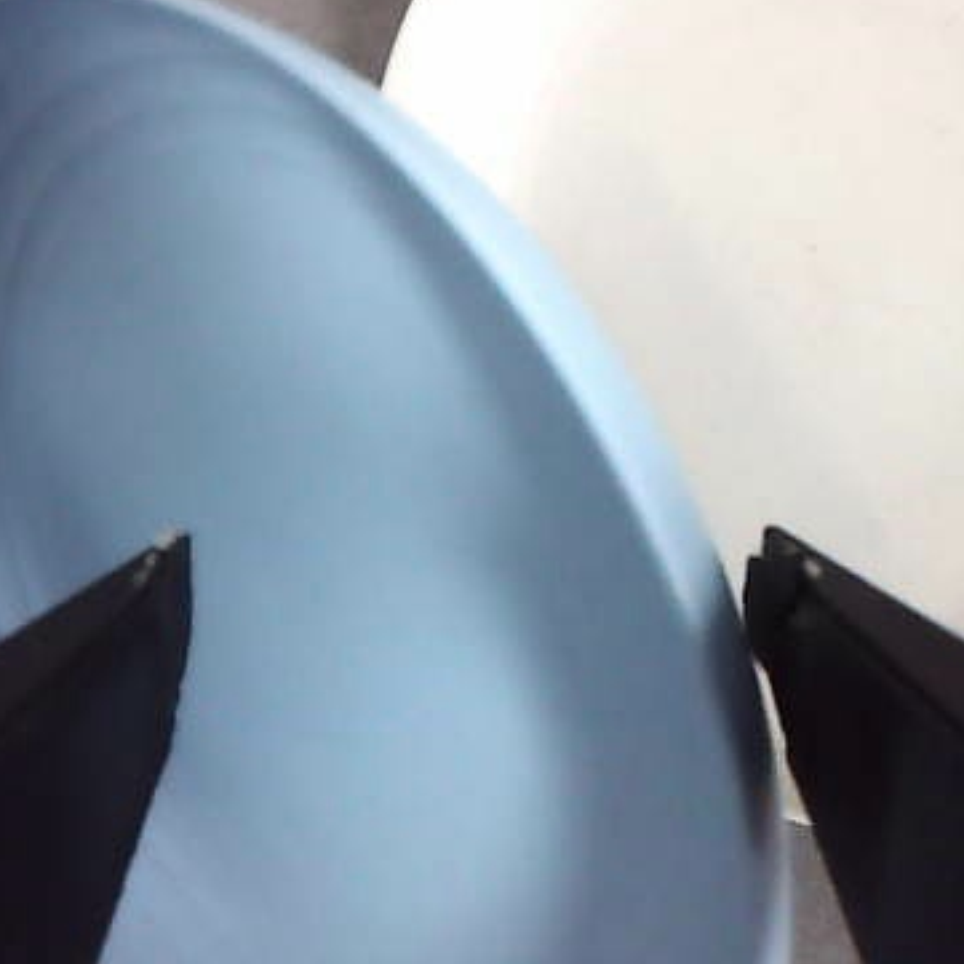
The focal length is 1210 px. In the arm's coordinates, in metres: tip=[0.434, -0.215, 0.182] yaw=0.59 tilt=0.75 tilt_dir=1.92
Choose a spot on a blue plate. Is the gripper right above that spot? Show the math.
Blue plate: pixel (166, 284)
Spot straight below the gripper: (401, 632)
Offset right in the image ~ -0.039 m
Offset up in the image ~ 0.054 m
Image right, in the arm's axes = (cos(yaw), sin(yaw)) = (cos(0.59), sin(0.59)) = (0.831, 0.556)
Image up, in the arm's axes = (-sin(yaw), cos(yaw)) = (-0.556, 0.831)
Move = offset right * image right + offset up * image up = -0.039 * (0.831, 0.556) + 0.054 * (-0.556, 0.831) = (-0.062, 0.023) m
Goal = tip + move = (0.434, -0.215) + (-0.062, 0.023) = (0.372, -0.192) m
Length of the move = sqrt((-0.062)**2 + 0.023**2) = 0.066 m
Lined up (within 0.02 m)? 0.066 >= 0.02, so no
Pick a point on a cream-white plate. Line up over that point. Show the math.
Cream-white plate: pixel (885, 70)
Spot straight below the gripper: (401, 632)
Offset right in the image ~ 0.088 m
Offset up in the image ~ 0.102 m
Image right, in the arm's axes = (cos(yaw), sin(yaw)) = (cos(0.59), sin(0.59)) = (0.831, 0.556)
Image up, in the arm's axes = (-sin(yaw), cos(yaw)) = (-0.556, 0.831)
Move = offset right * image right + offset up * image up = 0.088 * (0.831, 0.556) + 0.102 * (-0.556, 0.831) = (0.016, 0.134) m
Goal = tip + move = (0.434, -0.215) + (0.016, 0.134) = (0.450, -0.081) m
Length of the move = sqrt(0.016**2 + 0.134**2) = 0.135 m
Lined up to begin with (within 0.02 m)? 0.135 >= 0.02, so no
